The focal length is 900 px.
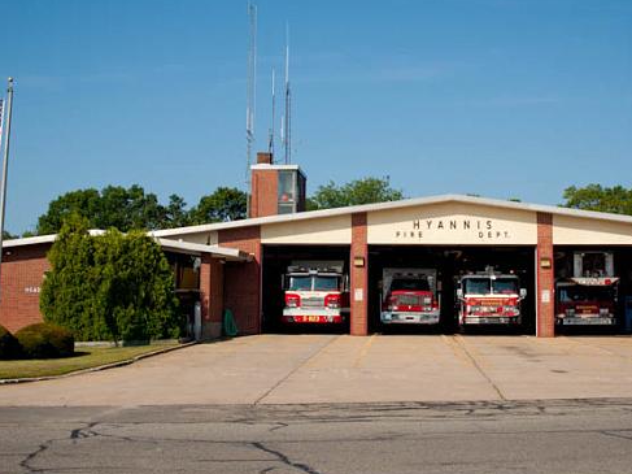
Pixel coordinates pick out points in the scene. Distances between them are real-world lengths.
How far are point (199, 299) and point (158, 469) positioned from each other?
23.7 metres

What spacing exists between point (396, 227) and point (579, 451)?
84.7ft

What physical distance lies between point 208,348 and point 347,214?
10179 mm

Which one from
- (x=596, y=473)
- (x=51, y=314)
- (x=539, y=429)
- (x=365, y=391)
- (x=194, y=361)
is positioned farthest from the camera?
(x=51, y=314)

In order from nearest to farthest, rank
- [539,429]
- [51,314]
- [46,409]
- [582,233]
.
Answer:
[539,429] → [46,409] → [51,314] → [582,233]

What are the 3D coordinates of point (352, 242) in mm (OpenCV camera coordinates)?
(1426, 203, 35472)

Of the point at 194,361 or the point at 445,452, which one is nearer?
the point at 445,452

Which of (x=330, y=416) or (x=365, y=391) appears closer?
(x=330, y=416)

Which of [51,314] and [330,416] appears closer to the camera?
[330,416]

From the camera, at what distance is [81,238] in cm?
2890

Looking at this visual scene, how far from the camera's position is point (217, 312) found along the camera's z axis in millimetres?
33602

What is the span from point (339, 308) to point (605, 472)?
87.0ft

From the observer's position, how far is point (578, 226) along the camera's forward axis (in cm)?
3504

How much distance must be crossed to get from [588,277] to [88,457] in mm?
29151

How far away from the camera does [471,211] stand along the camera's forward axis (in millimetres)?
35413

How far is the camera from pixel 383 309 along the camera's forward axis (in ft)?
118

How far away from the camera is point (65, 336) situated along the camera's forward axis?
24083mm

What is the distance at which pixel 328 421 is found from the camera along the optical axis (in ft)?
41.2

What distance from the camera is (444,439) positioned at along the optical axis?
35.3ft

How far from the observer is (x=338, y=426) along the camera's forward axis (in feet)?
39.4

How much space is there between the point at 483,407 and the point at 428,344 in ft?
50.1

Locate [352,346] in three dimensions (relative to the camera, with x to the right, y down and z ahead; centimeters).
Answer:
(118, 352, 2931)

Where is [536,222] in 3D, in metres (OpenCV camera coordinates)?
(8.56, -0.55, 34.99)
